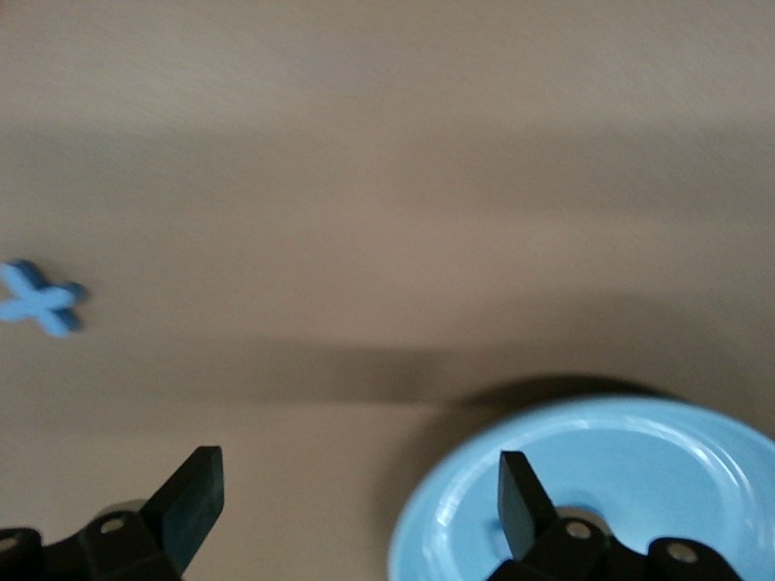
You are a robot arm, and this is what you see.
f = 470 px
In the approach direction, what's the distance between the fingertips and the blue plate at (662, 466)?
About 5.0 cm.

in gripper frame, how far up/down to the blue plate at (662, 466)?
You'd move 2.2 cm down.

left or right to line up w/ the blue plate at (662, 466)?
Right, as far as I can tell.

